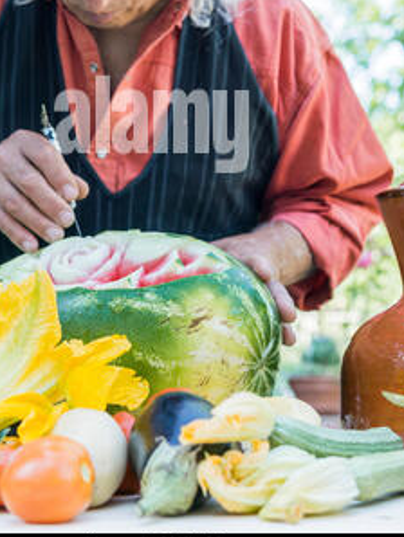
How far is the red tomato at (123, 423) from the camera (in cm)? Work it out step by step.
Opposite edges: (114, 415), (129, 438)
Actual size ≈ 3.6 cm
Size in pixels = sqrt((129 - 114)^2 + (438 - 415)^2) = 27 px
Focal length ≈ 1000 px
Distance = focal length * actual size / size in pixels = 1000 * 3.6 / 27 = 133.3 cm
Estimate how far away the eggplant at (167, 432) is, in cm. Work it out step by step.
Opposite edges: (174, 390), (162, 515)
Actual size ≈ 13.7 cm
Size in pixels = sqrt((174 - 162)^2 + (515 - 390)^2) = 126 px
Distance = focal length * actual size / size in pixels = 1000 * 13.7 / 126 = 108.7 cm
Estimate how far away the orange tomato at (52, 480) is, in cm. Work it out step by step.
Opposite edges: (0, 480), (94, 480)
Actual size ≈ 9.7 cm
Size in pixels = 94 - 0 = 94 px
Distance = focal length * actual size / size in pixels = 1000 * 9.7 / 94 = 103.2 cm
